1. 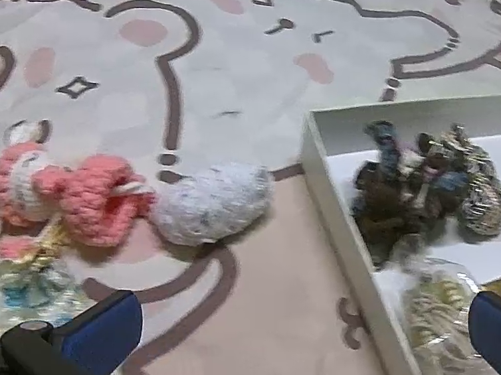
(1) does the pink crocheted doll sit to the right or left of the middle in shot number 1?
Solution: Left
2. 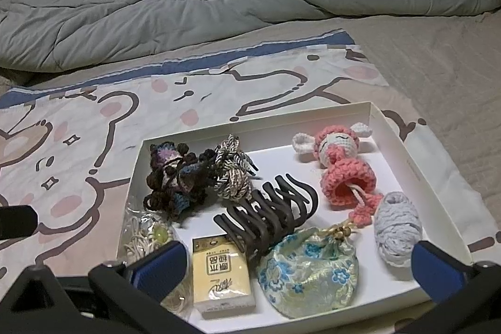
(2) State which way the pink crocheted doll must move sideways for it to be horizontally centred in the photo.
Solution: Left
